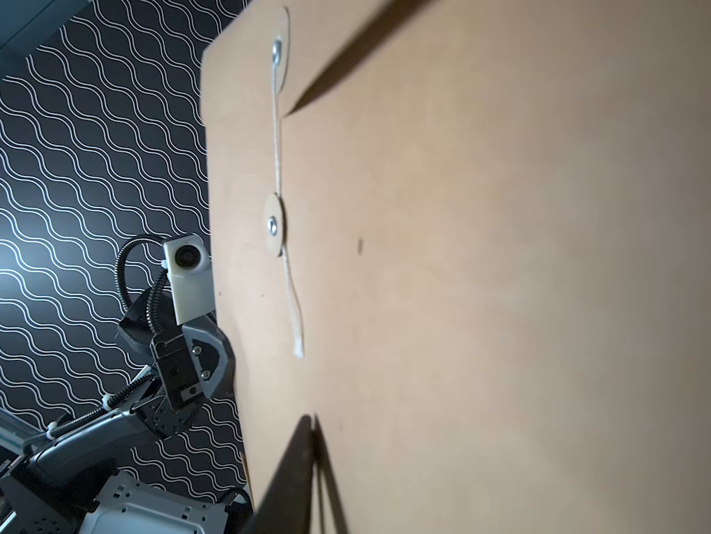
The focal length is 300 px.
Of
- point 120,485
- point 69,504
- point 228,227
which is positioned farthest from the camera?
point 120,485

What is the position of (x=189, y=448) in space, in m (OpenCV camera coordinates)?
(-0.421, 0.425, 0.739)

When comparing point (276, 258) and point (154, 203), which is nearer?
point (276, 258)

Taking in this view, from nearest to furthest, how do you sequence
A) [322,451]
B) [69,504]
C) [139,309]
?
1. [322,451]
2. [139,309]
3. [69,504]

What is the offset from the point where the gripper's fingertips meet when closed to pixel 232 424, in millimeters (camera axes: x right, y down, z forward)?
(-319, 332, 674)

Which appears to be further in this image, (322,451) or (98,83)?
(98,83)

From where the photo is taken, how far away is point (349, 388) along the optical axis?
7.9cm

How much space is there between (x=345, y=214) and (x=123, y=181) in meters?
0.763

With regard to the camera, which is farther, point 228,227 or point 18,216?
point 18,216

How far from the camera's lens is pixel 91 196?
0.601m

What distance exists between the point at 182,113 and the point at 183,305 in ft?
1.837

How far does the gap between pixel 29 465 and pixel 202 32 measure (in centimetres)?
77.8

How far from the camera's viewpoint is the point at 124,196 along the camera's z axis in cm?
62.2

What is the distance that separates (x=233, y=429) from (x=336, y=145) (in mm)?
882

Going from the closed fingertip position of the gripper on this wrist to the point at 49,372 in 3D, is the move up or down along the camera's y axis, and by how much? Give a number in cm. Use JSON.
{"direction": "down", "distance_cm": 16.0}

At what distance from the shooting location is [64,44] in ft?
1.846

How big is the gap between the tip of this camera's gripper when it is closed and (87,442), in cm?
44.4

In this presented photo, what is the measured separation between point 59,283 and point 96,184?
8.17 inches

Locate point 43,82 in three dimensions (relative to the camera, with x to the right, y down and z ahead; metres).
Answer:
(-0.621, -0.341, 0.557)

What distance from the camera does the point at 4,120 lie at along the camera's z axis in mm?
542

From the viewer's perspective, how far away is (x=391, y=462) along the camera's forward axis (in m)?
0.069

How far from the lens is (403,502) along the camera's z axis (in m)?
0.062

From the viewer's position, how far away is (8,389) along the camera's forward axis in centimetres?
58.4

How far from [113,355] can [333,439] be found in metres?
0.790

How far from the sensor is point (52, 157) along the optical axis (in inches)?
22.54

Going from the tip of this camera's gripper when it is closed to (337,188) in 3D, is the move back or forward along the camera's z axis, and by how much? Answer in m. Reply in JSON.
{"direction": "back", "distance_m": 0.029}

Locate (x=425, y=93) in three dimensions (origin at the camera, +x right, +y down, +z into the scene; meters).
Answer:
(0.010, -0.024, 0.045)
